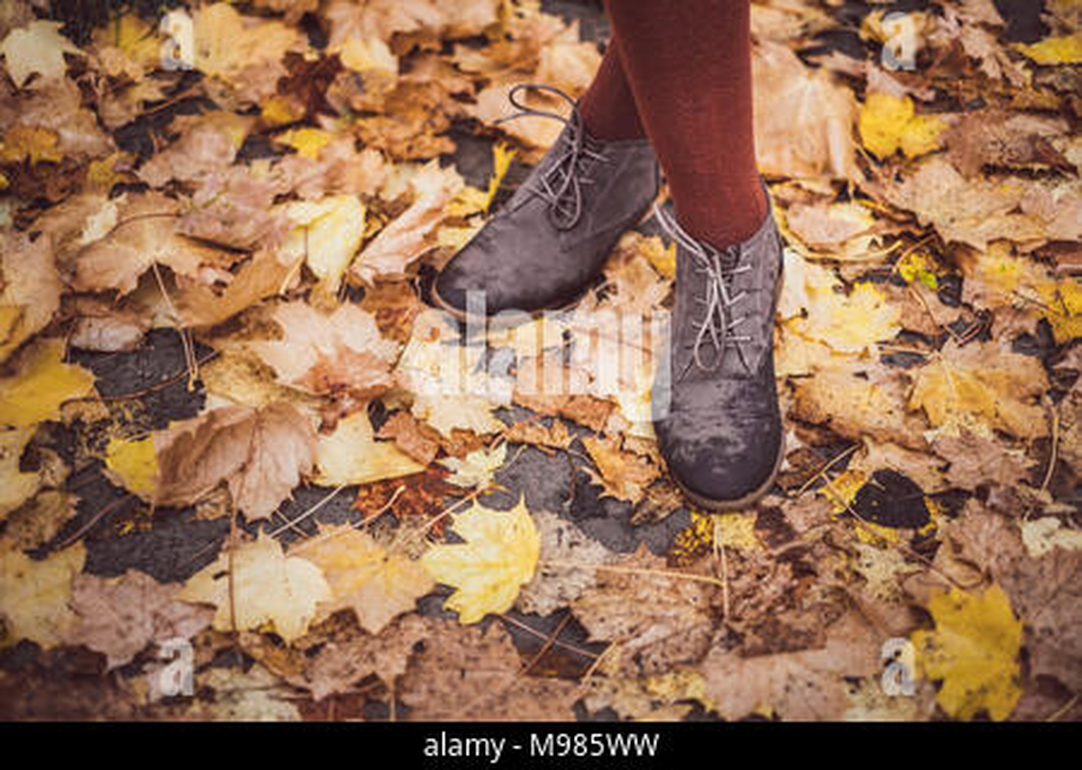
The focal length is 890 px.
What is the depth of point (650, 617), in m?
0.629
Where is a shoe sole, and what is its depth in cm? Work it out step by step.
Position in the image: (777, 460)
Opposite edges: (724, 511), (782, 258)
Span in the image = √((782 - 724)² + (511 - 258)²) = 260 px
Physical span ≈ 19.5 cm
Depth = focal length · physical span / span in the image = 890 · 19.5 / 260 = 66.8 cm
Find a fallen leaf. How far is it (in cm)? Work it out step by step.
Position in the image: (479, 679)
Opposite edges: (409, 665), (578, 699)
Span in the image = √((578 - 409)² + (699 - 665)²) = 172 px
Physical span ≈ 11.6 cm
Depth = focal length · physical span / span in the image = 890 · 11.6 / 172 = 60.0 cm
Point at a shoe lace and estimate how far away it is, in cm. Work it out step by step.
Position in the image: (715, 297)
Opposite edges: (657, 205), (744, 366)
Span in the image = √((744 - 657)² + (366 - 205)²) = 183 px
Physical span ≈ 14.4 cm
Depth = focal length · physical span / span in the image = 890 · 14.4 / 183 = 70.0 cm
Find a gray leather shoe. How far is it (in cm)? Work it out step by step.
Position in the image: (722, 369)
Opposite edges: (717, 508), (763, 184)
Span in the image = √((763 - 717)² + (508 - 184)²) = 327 px
Physical span ≈ 25.8 cm
Depth = focal length · physical span / span in the image = 890 · 25.8 / 327 = 70.2 cm
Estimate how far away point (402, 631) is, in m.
0.619
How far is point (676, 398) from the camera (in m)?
0.711
